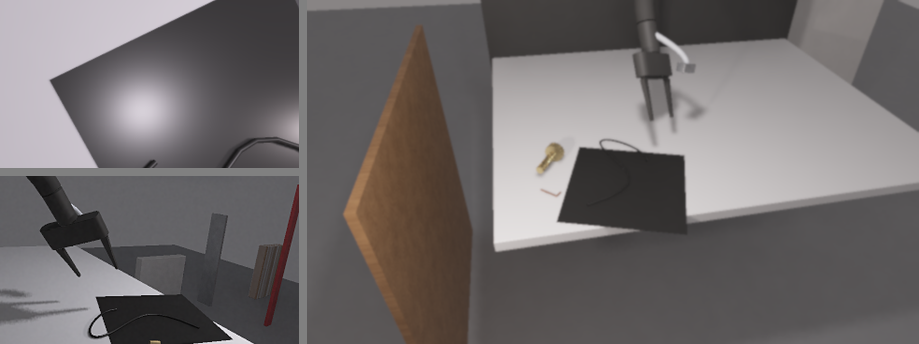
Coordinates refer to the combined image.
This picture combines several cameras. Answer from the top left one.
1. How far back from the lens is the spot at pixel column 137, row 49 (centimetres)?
24.4 centimetres
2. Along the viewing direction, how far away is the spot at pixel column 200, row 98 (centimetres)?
26.5 centimetres
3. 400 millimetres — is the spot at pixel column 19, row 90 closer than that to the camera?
yes
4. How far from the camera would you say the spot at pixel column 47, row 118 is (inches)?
7.8 inches
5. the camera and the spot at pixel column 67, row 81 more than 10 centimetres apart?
yes
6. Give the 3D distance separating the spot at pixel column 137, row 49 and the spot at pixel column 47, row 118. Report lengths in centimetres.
9.7 centimetres
